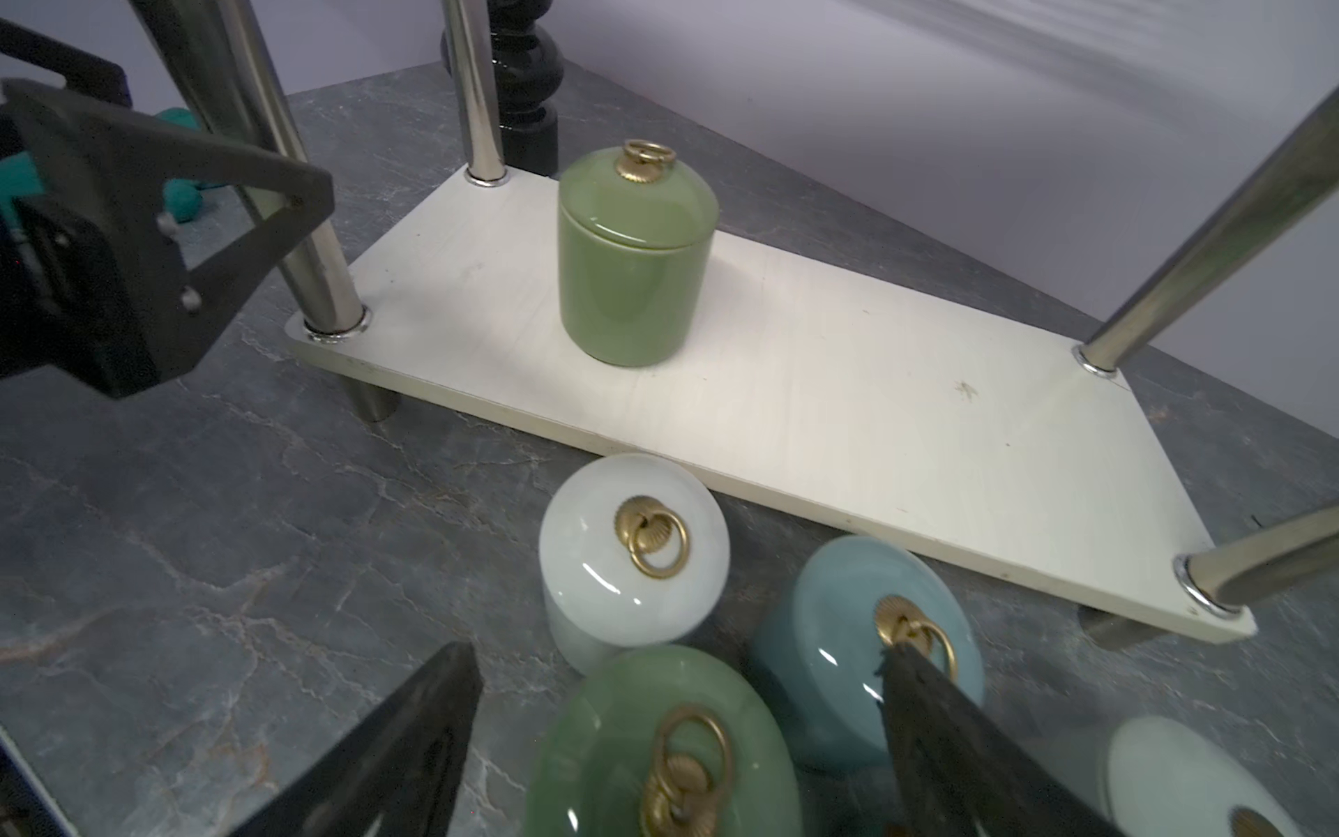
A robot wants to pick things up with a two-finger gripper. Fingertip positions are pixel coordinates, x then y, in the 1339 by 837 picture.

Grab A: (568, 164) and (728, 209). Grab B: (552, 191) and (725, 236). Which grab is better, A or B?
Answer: B

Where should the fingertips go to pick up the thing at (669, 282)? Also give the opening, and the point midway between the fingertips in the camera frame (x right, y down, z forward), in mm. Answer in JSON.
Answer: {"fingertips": [[540, 213], [722, 261]], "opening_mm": 88, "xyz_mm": [-19, -75, 222]}

